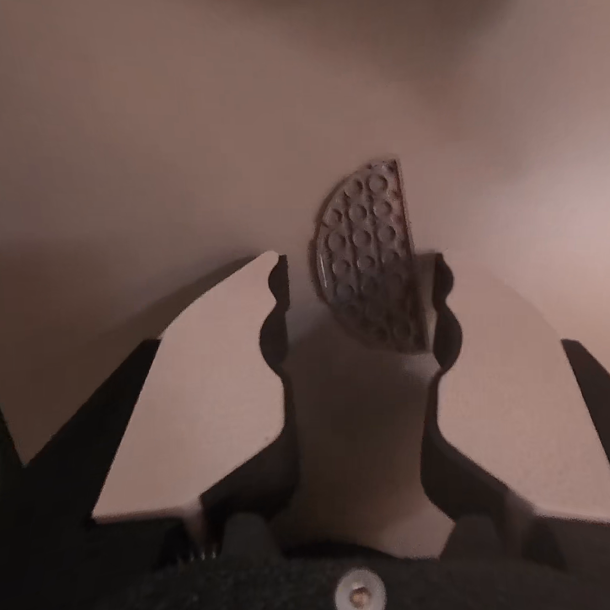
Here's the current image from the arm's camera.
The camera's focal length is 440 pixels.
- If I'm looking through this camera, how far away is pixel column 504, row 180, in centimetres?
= 13.8
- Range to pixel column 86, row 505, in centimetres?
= 6.8
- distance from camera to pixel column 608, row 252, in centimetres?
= 13.6
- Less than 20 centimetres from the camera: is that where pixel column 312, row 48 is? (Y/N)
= Y
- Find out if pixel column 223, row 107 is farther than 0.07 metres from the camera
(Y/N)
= Y
